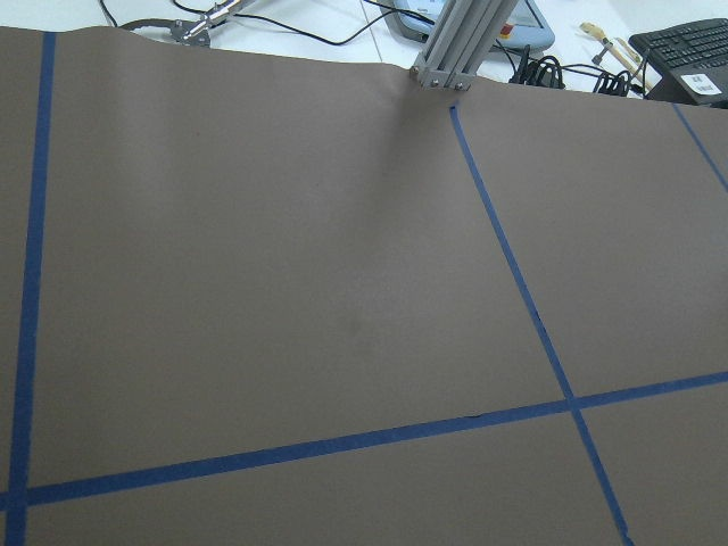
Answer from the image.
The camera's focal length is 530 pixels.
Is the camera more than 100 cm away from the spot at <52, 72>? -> No
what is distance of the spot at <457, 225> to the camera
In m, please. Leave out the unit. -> 0.509
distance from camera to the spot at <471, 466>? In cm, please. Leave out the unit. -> 38.8
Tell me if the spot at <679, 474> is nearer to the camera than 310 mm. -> No
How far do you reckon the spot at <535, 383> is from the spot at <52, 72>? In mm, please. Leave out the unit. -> 486
